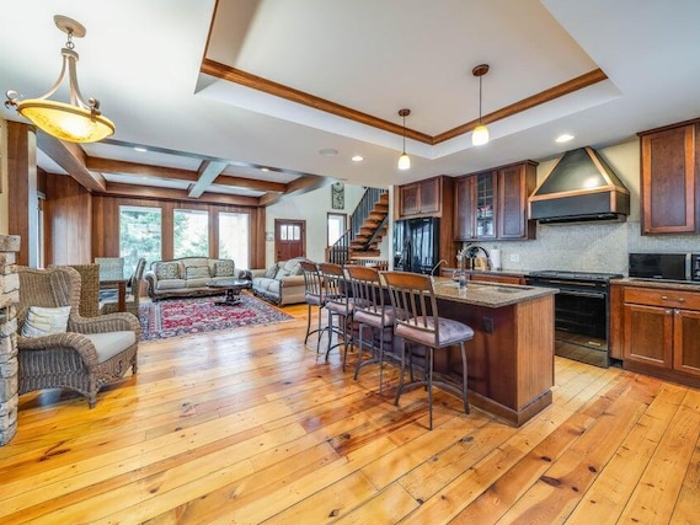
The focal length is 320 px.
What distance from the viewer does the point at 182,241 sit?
8.16 metres

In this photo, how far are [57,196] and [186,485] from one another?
7.40 metres

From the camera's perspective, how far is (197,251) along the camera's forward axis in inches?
328

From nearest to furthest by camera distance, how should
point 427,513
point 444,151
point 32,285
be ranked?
point 427,513
point 32,285
point 444,151

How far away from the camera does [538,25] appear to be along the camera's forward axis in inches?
79.2

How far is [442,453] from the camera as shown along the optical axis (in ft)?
6.06

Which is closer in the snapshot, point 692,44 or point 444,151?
point 692,44

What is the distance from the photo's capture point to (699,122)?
288cm

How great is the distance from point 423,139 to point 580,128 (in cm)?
156

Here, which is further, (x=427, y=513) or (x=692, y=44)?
(x=692, y=44)

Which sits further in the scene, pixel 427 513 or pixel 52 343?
pixel 52 343

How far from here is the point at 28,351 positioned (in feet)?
6.98

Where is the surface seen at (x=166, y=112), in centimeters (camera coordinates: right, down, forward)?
(-160, -131, 271)

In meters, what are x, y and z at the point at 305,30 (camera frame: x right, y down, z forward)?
(-0.29, -1.48, 2.00)

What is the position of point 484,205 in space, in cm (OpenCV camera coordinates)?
(196, -83, 468)

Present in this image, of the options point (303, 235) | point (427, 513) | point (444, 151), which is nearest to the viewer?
point (427, 513)

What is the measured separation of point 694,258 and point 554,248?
4.30 feet

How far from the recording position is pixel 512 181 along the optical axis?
4.31m

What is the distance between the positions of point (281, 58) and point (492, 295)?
7.52 ft

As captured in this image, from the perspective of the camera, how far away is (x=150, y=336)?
4.04 metres

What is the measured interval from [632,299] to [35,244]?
606 centimetres

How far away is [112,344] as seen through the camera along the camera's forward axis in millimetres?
2437

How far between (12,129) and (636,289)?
6.17 m
